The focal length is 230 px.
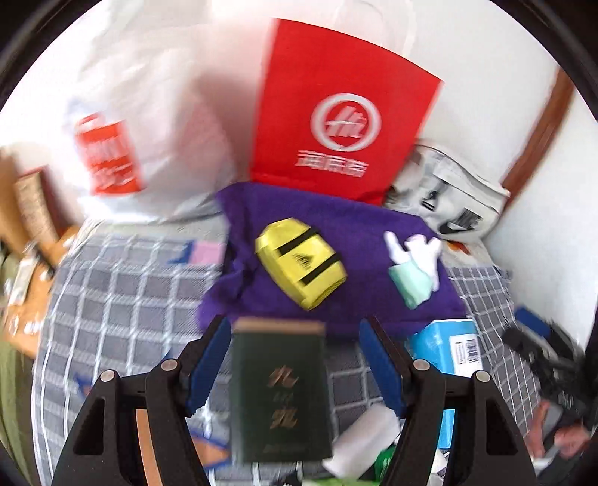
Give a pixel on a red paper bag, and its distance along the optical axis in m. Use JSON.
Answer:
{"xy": [336, 123], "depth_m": 0.251}

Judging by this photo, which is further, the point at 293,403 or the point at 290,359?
the point at 290,359

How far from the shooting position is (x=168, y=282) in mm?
239

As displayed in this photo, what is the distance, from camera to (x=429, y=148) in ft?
1.001

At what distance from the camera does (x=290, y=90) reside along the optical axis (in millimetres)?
214

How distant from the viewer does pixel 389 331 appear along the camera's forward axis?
23.2cm

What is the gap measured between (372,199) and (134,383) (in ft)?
1.265

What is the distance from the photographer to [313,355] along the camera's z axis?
17.4 cm

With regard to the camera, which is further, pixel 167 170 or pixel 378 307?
pixel 378 307

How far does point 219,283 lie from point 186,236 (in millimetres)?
111

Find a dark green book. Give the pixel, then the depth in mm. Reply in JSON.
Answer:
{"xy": [280, 389], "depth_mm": 152}

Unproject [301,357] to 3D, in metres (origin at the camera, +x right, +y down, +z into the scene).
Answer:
(0.005, 0.077, 0.171)

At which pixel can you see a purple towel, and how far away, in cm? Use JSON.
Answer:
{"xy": [336, 228], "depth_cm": 34.4}

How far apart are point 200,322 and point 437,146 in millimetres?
420

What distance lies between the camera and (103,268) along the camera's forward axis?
0.716ft

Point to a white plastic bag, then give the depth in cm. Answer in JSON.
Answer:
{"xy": [141, 123], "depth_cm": 14.3}

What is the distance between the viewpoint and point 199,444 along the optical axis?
150 millimetres

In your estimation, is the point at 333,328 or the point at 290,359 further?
the point at 333,328

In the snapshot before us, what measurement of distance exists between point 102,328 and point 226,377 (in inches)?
6.10

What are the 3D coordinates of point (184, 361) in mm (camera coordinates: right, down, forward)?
(-42, 38, 73)

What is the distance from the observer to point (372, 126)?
253 mm
